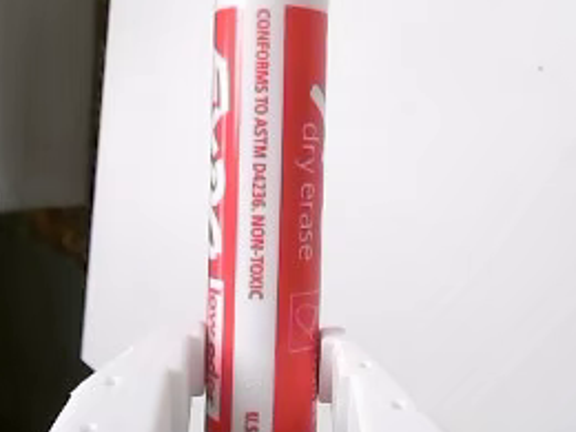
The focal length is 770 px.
Is the spot at (38, 322) or is the spot at (512, 18) the farther one from the camera? -> the spot at (38, 322)
How far is the spot at (60, 107) from where the picture was taken? Round it. Say it as you would aloud. -> eighty-two centimetres
Please tell me the depth of the spot at (360, 38) as seen from the camera. Round it. Say it as you would aloud. -> thirty-nine centimetres
Distance of the spot at (109, 242) from camera < 90 centimetres? True or false? -> true
Depth of the spot at (269, 286) from the viewer? Round it. Say it as you would aloud. -> fifteen centimetres
